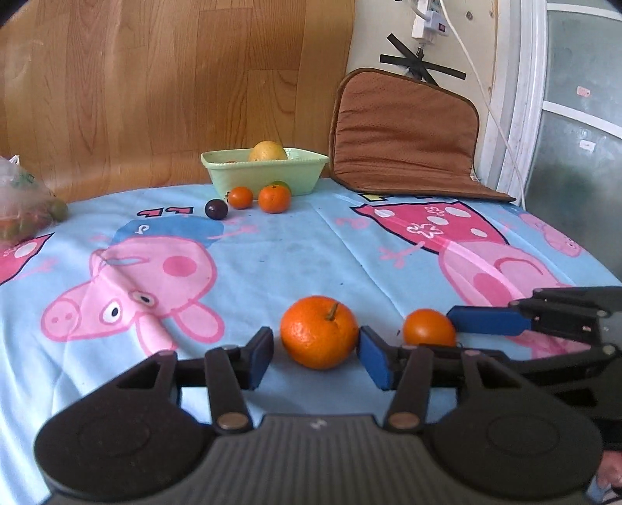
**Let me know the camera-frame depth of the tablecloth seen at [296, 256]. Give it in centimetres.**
roughly 24.5 cm

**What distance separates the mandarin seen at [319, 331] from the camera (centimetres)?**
roughly 13.9 cm

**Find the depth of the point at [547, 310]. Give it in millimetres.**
roughly 136 mm

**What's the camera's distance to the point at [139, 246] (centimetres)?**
roughly 24.2 cm

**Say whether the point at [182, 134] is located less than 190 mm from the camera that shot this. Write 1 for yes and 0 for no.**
0

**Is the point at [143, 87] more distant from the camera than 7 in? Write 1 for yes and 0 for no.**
1

